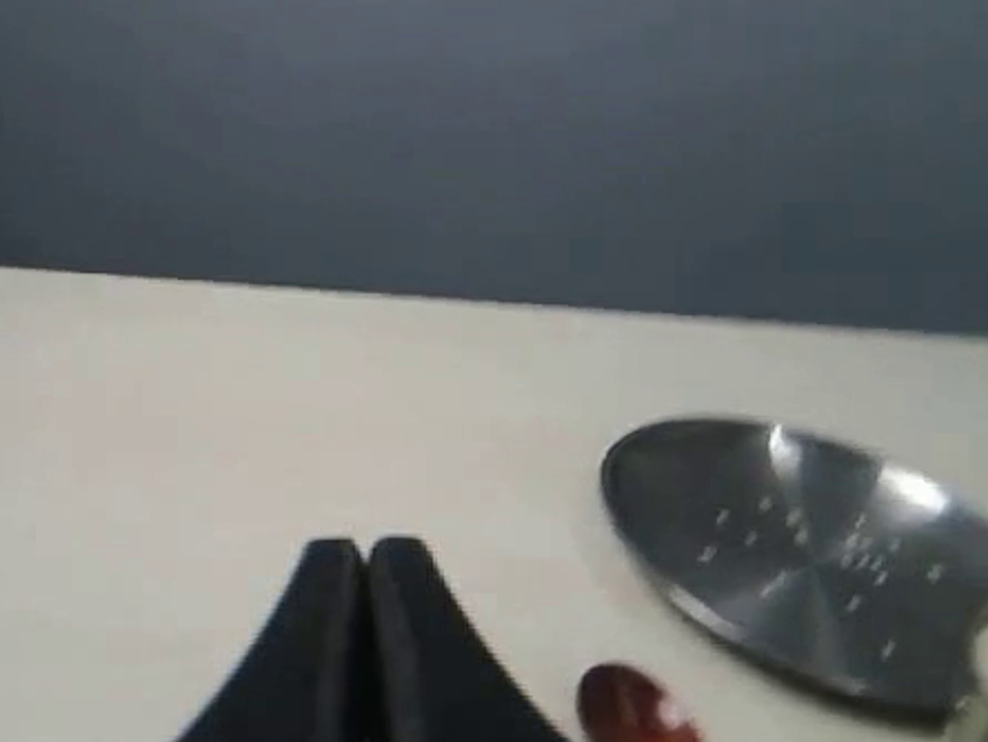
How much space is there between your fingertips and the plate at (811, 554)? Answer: 44.8cm
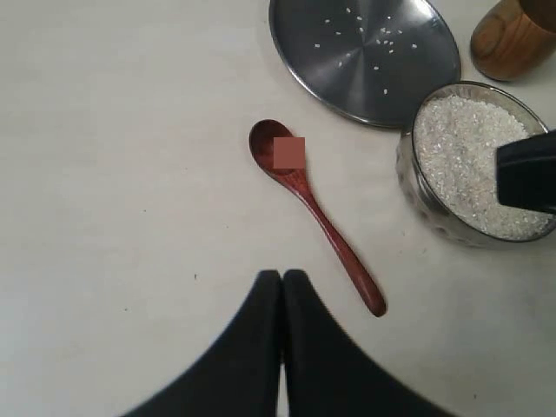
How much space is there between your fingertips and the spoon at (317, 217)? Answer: 22.5cm
